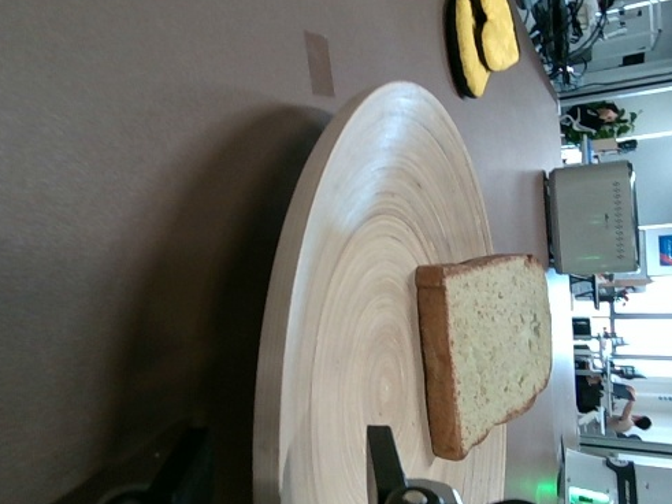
Q1. Pick the nearer of the surface at (162, 175) and the surface at (467, 312).
A1. surface at (162, 175)

Q2. Length of the straight line joining the surface at (504, 370) and the surface at (467, 312) (inches)? Number only.
A2. 2.3

Q3. How far away does the surface at (504, 370) sit from the point where this was shot (inches)? Number only.
A3. 13.9

